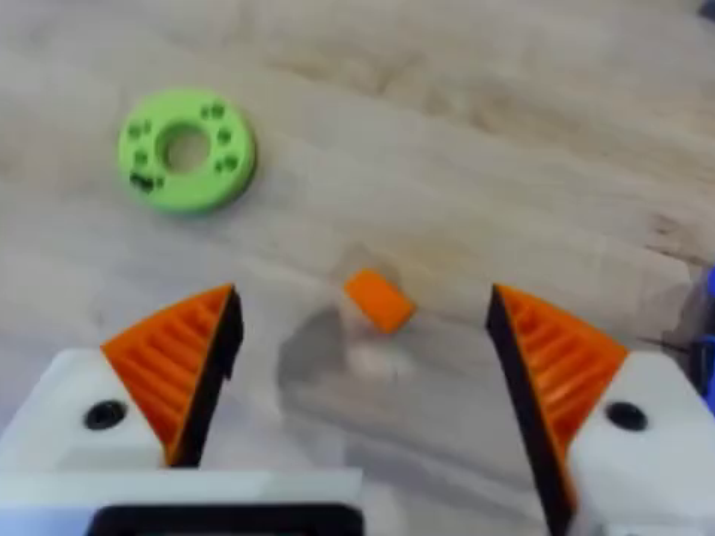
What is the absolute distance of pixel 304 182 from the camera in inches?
14.86

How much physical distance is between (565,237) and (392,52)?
17.9 cm

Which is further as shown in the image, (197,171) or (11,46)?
(11,46)

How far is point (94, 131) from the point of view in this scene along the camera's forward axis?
0.383 metres

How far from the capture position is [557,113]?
1.255 ft

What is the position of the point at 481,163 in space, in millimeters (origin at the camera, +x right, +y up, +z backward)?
(87, 73, -378)

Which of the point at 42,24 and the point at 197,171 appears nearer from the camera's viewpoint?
the point at 197,171

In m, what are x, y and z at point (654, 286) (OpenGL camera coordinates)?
(0.201, -0.013, -0.368)

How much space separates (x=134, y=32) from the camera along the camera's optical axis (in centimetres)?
39.3

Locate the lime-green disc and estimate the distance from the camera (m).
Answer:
(185, 146), 0.377 m

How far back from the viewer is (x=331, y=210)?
1.230 ft

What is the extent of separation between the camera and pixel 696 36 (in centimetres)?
38.9

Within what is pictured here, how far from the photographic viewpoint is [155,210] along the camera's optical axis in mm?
375

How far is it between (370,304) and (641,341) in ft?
0.651

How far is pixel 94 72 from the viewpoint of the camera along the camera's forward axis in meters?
0.389

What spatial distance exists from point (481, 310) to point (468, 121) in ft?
0.437

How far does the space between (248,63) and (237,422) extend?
25.1 centimetres
